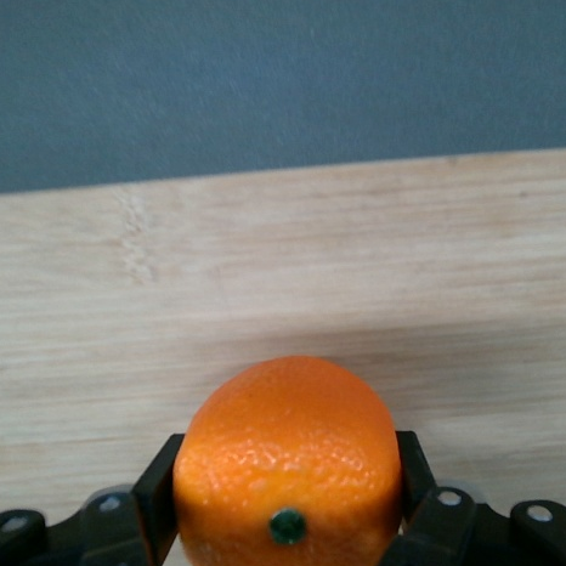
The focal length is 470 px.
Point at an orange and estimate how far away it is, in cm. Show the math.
Pixel: (287, 479)
Opposite edges: (174, 468), (400, 468)
Apparent size = 400 - 174 = 226 px
True size ~ 6.0 cm
Distance from the camera = focal length * true size / apparent size = 470 * 6.0 / 226 = 12.5 cm
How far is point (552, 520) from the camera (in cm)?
10.0
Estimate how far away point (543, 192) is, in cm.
15.9
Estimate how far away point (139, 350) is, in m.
0.168
